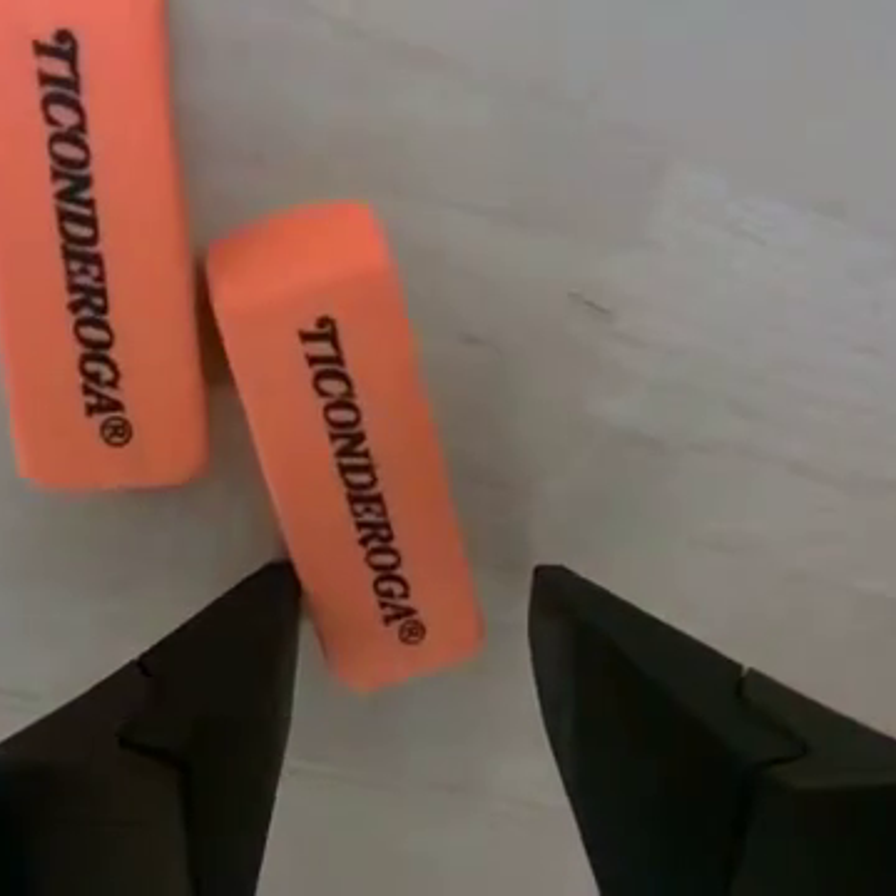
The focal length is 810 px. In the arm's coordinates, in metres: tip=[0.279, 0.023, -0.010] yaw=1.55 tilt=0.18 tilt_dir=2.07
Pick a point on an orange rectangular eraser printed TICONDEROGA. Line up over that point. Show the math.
Orange rectangular eraser printed TICONDEROGA: at (347, 436)
Spot straight below the gripper: (410, 596)
Offset right in the image: about -0.012 m
Offset up in the image: about 0.027 m
Image right, in the arm's axes = (cos(yaw), sin(yaw)) = (cos(1.55), sin(1.55)) = (0.021, 1.000)
Image up, in the arm's axes = (-sin(yaw), cos(yaw)) = (-1.000, 0.021)
Move = offset right * image right + offset up * image up = -0.012 * (0.021, 1.000) + 0.027 * (-1.000, 0.021) = (-0.027, -0.011) m
Target = tip + move = (0.279, 0.023) + (-0.027, -0.011) = (0.252, 0.012) m
Length of the move = sqrt((-0.027)^2 + (-0.011)^2) = 0.029 m
Lined up before the move (within 0.02 m)? 0.029 >= 0.02, so no
